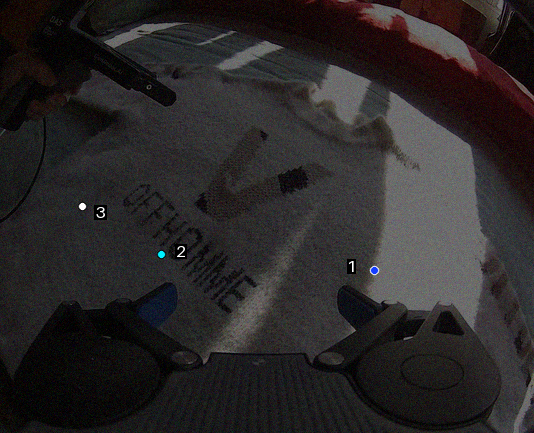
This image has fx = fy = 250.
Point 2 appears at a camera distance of 201 mm.
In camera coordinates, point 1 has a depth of 197 mm.
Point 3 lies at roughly 221 mm from the camera.
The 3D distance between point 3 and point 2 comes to 120 mm.
